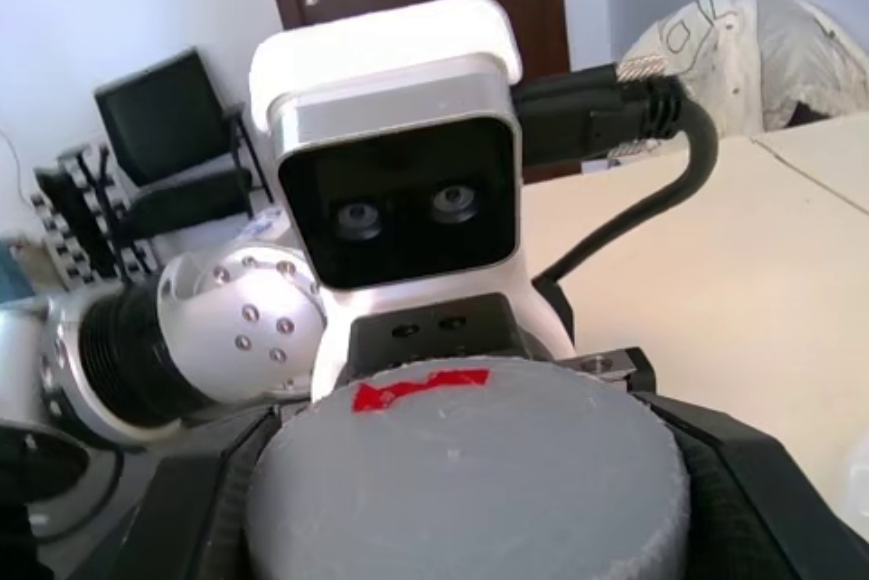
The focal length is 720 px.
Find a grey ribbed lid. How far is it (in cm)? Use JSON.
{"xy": [463, 542], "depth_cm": 7.1}
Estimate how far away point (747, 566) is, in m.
0.069
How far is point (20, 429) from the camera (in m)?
0.270
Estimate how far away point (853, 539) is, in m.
0.064
